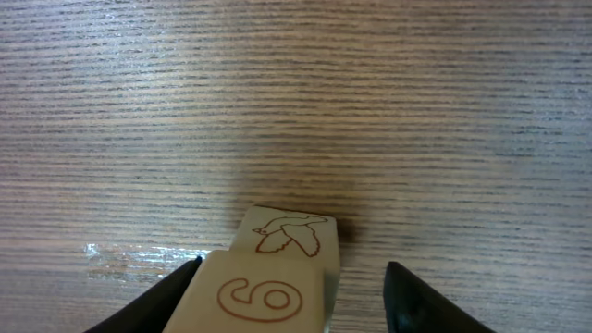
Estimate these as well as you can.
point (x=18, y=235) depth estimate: 12 cm
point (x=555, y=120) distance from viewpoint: 9 cm
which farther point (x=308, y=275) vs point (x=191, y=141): point (x=191, y=141)
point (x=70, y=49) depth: 9 cm
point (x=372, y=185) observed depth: 10 cm
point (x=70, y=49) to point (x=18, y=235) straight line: 8 cm
